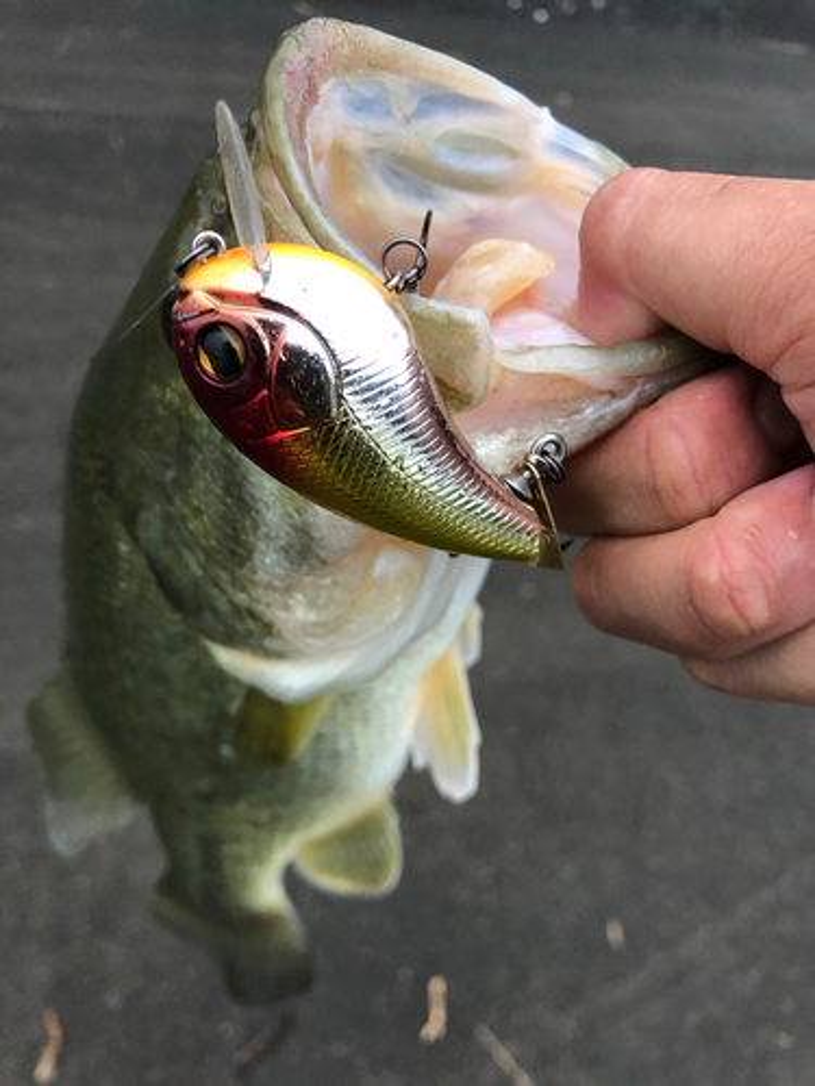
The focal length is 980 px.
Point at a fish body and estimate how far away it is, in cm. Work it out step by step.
Location: (255, 567)
Edge pixels: (177, 924), (455, 64)
Span in pixels = sqrt((455 - 177)^2 + (924 - 64)^2) = 904 px
True span ≈ 20.8 cm
Distance from the camera = focal length * true span / span in pixels = 980 * 20.8 / 904 = 22.5 cm
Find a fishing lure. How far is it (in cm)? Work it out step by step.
Location: (342, 389)
Edge pixels: (194, 242), (559, 563)
Span in pixels = sqrt((559 - 194)^2 + (563 - 242)^2) = 486 px
True span ≈ 6.7 cm
Distance from the camera = focal length * true span / span in pixels = 980 * 6.7 / 486 = 13.5 cm
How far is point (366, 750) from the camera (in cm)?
31.1
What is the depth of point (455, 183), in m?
0.192
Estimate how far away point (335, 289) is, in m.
0.131
